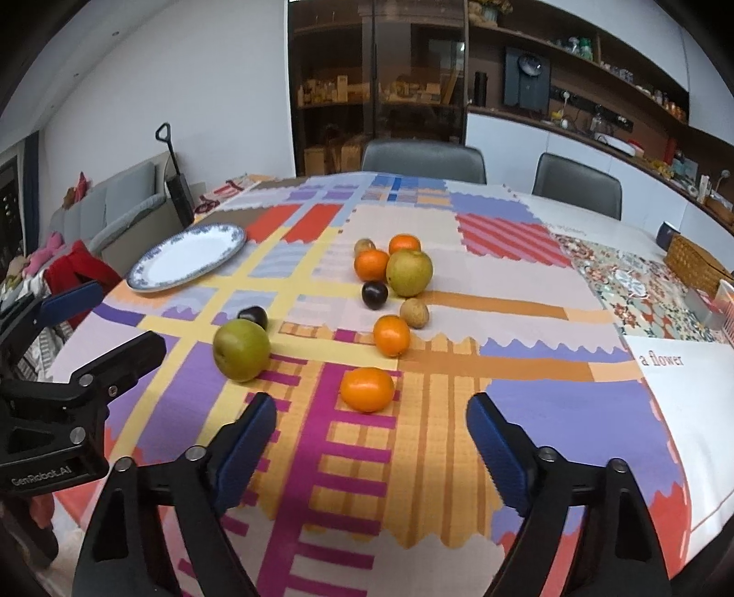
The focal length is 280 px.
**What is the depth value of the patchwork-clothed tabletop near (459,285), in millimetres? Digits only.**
313

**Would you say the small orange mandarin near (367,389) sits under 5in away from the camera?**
No.

